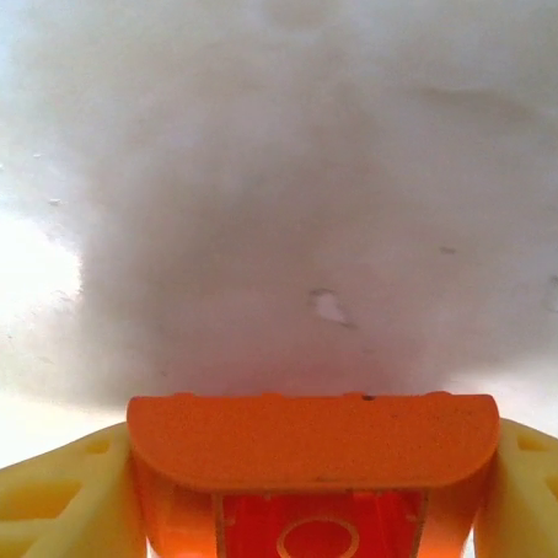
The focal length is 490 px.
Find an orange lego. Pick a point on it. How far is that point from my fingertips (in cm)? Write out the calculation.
Where the fingertips would meet: pixel (304, 450), depth ≈ 9.3 cm
Orange lego: pixel (354, 475), depth ≈ 7.0 cm
Ahead = object depth − fingertip depth = 7.0 − 9.3 = -2.3 cm
Right of the fingertips ≈ 0.7 cm
Down from the fingertips ≈ -0.5 cm
Straight-line distance = √(ahead² + right² + down²) = √((-2.3)² + 0.7² + (-0.5)²) = 2.5 cm
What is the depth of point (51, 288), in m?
0.09
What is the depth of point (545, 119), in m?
0.09
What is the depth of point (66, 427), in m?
0.10
